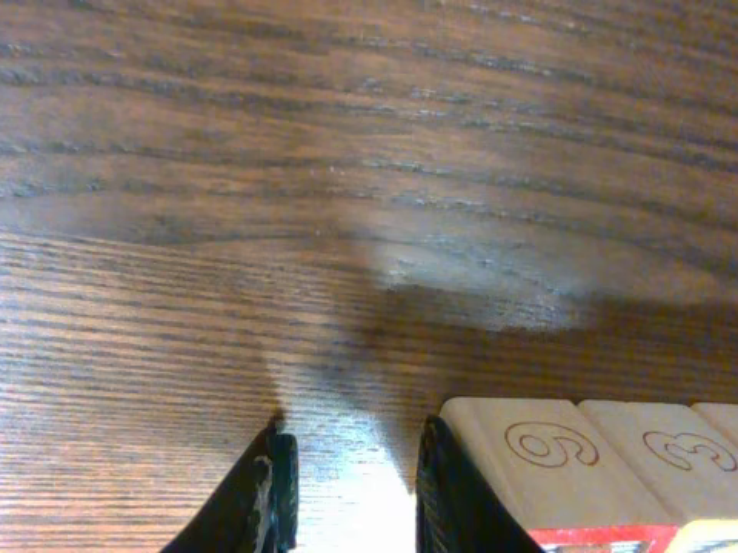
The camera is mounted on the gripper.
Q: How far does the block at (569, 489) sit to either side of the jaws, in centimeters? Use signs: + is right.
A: 3.9
